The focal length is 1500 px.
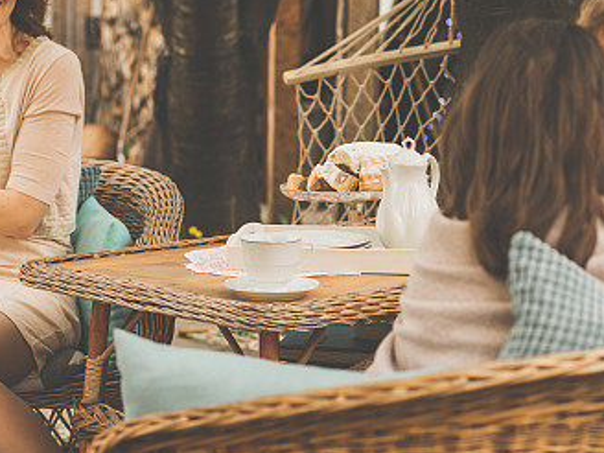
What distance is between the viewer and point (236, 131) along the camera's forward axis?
16.9 feet

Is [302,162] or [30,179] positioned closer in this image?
[30,179]

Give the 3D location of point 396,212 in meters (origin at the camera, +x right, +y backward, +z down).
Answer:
(0.17, -2.73, -0.03)

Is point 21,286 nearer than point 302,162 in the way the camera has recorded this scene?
Yes

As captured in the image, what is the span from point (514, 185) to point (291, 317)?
69 centimetres

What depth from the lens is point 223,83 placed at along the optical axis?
5045 mm

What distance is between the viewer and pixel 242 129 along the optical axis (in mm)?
5174

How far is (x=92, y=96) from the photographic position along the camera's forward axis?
37.5 feet

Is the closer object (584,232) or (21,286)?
(584,232)

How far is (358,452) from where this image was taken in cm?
145

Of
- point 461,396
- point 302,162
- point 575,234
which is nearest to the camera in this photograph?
point 461,396

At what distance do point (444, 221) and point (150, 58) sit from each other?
7781 mm

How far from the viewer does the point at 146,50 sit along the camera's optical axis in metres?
9.47

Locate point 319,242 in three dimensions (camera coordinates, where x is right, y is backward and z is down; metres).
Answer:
(0.03, -2.83, 0.03)

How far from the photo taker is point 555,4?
12.1ft

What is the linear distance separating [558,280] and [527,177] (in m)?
0.15

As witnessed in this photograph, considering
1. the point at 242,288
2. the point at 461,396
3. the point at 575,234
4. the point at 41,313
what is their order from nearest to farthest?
the point at 461,396 < the point at 575,234 < the point at 242,288 < the point at 41,313

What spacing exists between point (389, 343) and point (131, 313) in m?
1.24

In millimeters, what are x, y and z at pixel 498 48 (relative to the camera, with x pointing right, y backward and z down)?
(216, -1648, -196)

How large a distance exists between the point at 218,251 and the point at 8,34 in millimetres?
704

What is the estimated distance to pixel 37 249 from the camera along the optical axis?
310cm

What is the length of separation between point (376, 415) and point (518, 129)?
1.27 feet

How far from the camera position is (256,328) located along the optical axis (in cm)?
222
